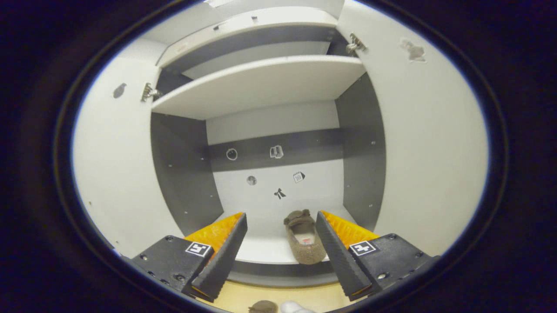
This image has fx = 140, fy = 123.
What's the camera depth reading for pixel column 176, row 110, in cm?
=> 27.9 centimeters.
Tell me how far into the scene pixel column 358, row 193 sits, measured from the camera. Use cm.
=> 34.4 centimeters.
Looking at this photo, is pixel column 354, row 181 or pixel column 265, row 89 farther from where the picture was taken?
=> Pixel column 354, row 181.
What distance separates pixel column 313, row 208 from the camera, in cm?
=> 51.9 centimeters.
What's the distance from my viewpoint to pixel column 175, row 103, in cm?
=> 23.2 centimeters.
